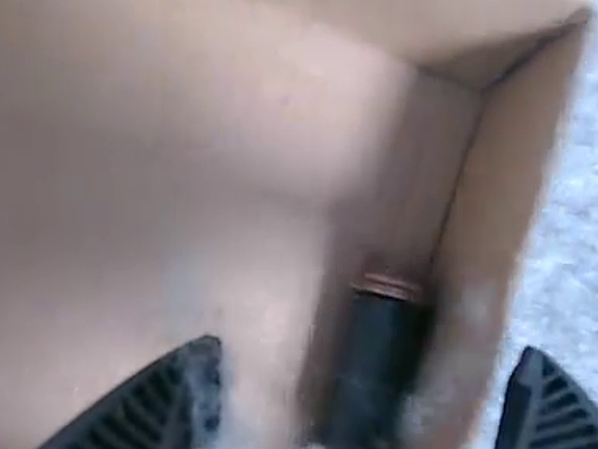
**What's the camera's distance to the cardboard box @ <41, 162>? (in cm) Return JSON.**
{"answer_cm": 17.8}

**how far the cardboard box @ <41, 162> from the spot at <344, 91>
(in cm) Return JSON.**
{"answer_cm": 8.0}

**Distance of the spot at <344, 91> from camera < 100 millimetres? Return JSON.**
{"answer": false}

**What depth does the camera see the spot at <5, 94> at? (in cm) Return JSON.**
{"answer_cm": 17.9}

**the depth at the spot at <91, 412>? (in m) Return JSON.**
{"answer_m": 0.101}

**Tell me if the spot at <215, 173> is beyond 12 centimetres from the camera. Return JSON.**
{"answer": true}

